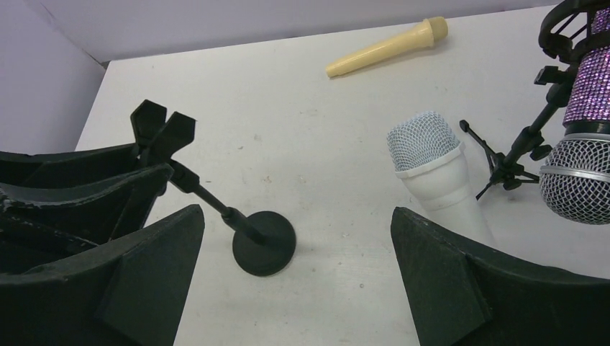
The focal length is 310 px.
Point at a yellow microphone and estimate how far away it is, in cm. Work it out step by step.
Position in the image: (431, 30)
Edge pixels: (335, 76), (446, 24)
Size in the image = √((446 - 335)² + (76 - 24)²) = 123 px
Real size ≈ 22.5 cm
Distance from the camera = focal length · real size / size in the image = 310 · 22.5 / 123 = 56.7 cm
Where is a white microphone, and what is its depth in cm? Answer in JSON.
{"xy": [426, 148], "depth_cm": 20.0}
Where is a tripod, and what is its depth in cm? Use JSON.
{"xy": [507, 172], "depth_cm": 42.6}
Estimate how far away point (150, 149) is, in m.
0.26
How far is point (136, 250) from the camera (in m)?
0.09
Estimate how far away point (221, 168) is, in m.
0.63
